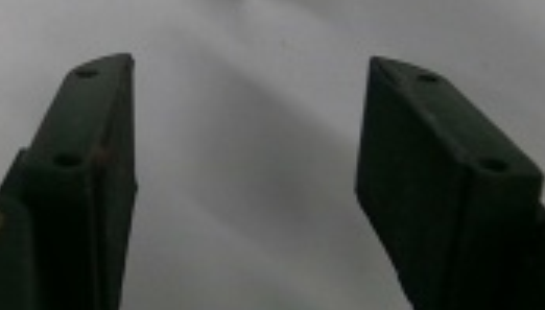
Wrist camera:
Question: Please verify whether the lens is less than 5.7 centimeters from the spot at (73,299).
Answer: no

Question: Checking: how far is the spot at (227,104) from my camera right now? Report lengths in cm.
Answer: Roughly 12.8 centimeters from the viewpoint.

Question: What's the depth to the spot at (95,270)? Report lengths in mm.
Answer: I'd say 74 millimeters.

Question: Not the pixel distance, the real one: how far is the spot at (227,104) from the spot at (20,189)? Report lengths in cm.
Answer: approx 6.0 centimeters

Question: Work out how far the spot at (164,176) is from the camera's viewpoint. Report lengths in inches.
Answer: I'd say 5.1 inches.

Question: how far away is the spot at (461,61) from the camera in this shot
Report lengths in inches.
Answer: Depth: 5.1 inches.

